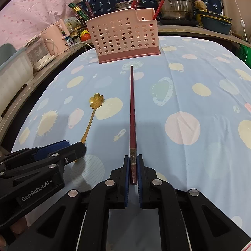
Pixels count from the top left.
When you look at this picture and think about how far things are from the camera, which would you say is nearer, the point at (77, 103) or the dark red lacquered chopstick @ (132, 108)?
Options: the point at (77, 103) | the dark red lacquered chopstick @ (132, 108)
the dark red lacquered chopstick @ (132, 108)
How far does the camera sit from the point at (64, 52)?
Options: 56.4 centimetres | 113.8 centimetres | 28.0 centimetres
56.4 centimetres
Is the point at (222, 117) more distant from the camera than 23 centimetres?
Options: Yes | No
No
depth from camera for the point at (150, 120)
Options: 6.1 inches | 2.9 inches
6.1 inches
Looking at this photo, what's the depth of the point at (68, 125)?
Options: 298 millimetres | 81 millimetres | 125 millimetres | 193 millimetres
193 millimetres
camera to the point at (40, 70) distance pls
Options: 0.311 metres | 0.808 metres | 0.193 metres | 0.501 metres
0.501 metres
